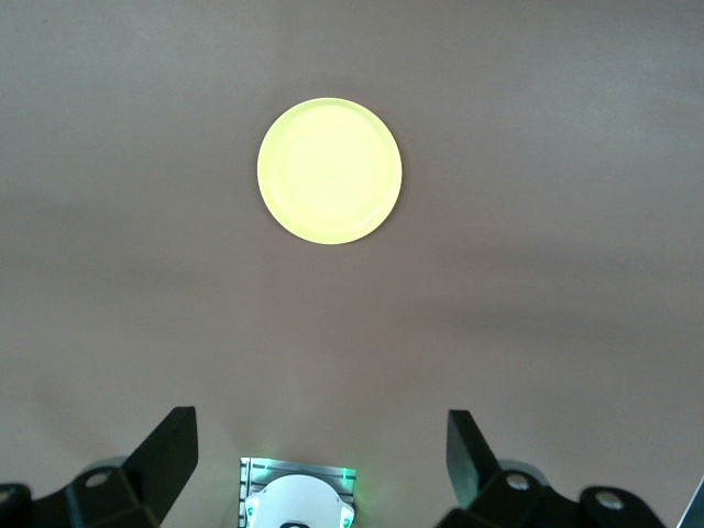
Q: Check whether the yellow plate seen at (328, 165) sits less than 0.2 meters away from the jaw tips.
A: no
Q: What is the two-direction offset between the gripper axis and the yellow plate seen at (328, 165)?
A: left: 0.020 meters and up: 0.144 meters
